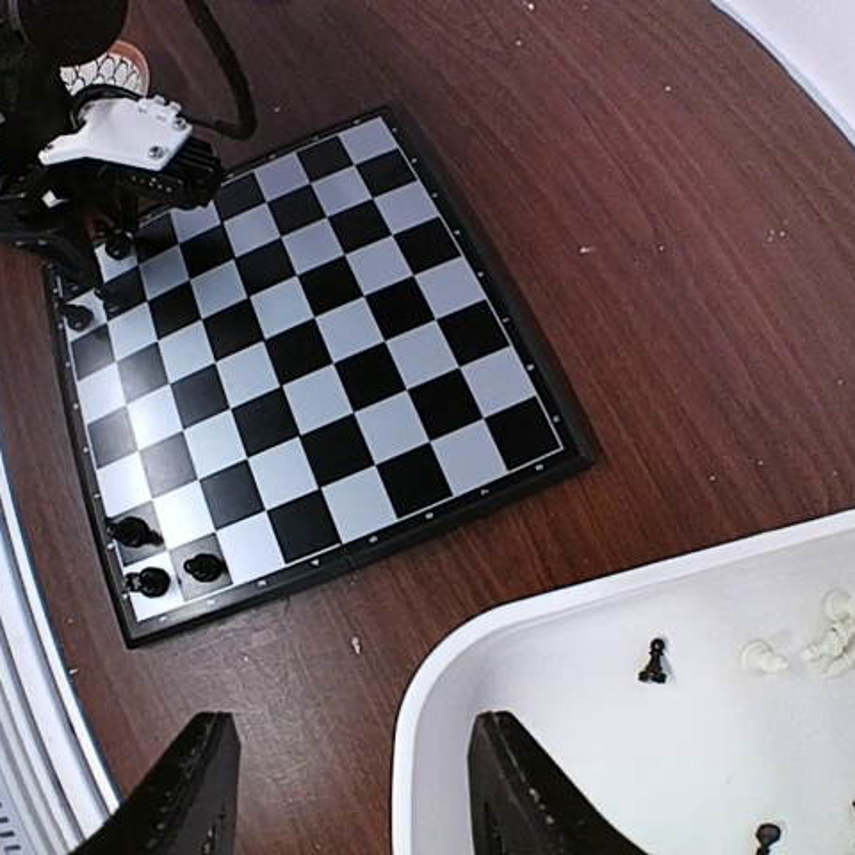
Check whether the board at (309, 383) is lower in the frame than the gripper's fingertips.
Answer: No.
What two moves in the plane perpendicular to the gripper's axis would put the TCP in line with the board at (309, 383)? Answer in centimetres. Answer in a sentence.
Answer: The gripper should go 2.2 centimetres to the left and 2.8 centimetres down.
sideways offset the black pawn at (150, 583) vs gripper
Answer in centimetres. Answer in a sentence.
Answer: Measured sideways from the fingers, the position of the black pawn at (150, 583) is 11.2 centimetres to the left.
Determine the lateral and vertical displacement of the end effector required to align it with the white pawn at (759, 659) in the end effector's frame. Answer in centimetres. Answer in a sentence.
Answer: The gripper should go 23.0 centimetres to the right and 14.0 centimetres down.
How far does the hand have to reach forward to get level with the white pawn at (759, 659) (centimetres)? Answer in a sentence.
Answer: Moving straight along its axis, the tool tip reaches the level of the white pawn at (759, 659) after 12.8 centimetres.
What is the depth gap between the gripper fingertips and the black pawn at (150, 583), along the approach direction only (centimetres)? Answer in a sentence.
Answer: Measured along the approach axis, the fingertips are short of the black pawn at (150, 583) by 19.6 centimetres.
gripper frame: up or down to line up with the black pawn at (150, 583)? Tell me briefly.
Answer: Shift down.
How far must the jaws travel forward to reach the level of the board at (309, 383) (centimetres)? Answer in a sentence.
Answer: The fingertips would draw level with the board at (309, 383) after a forward move of 25.7 centimetres.
